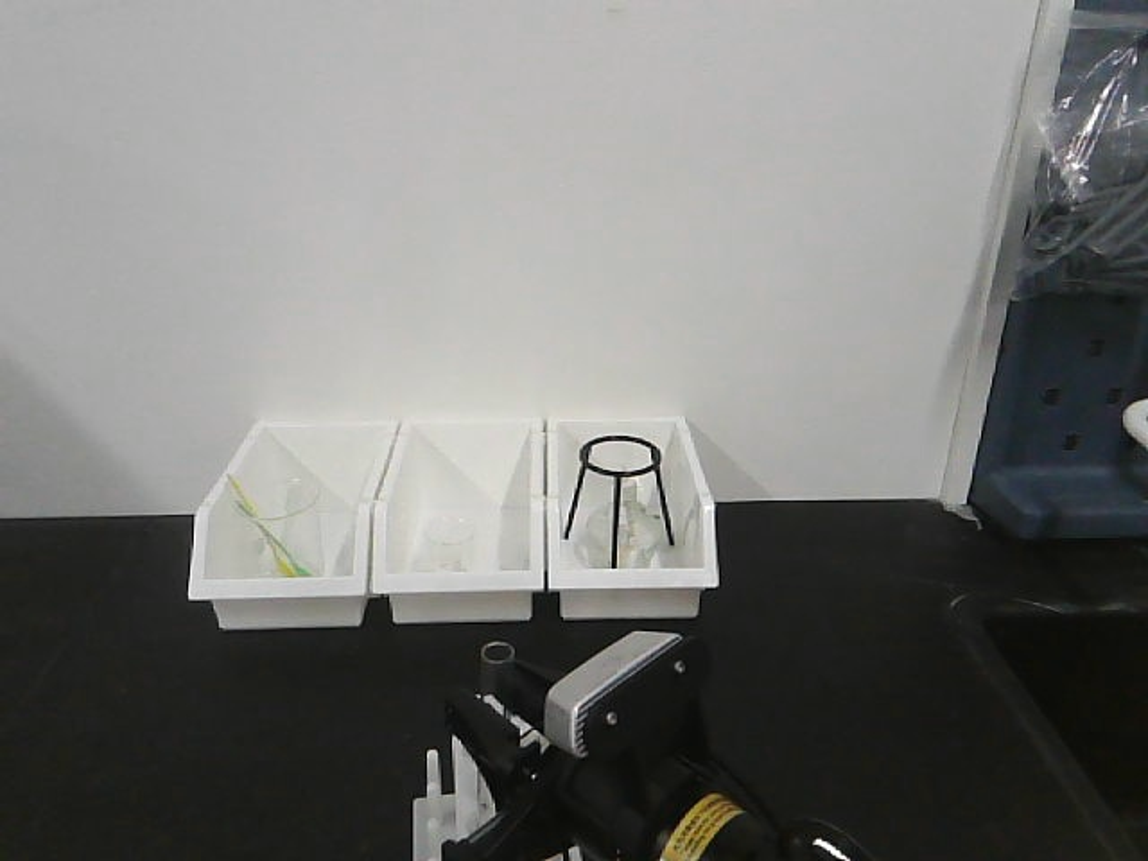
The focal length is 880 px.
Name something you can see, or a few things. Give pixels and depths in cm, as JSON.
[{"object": "tall clear test tube", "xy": [499, 668], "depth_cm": 47.2}, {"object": "plastic bag of pegs", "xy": [1087, 208], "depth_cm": 82.1}, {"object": "glass conical flask", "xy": [639, 540], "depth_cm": 91.0}, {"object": "glass beaker with yellow rod", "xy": [287, 512], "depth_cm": 98.5}, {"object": "blue-grey pegboard drying rack", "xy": [1055, 461], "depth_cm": 99.6}, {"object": "small glass beaker", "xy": [451, 539], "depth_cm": 94.2}]
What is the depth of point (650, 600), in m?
0.820
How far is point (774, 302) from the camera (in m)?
0.929
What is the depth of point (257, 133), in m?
0.856
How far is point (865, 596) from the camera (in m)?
0.876
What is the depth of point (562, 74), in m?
0.836
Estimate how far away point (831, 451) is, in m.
1.008
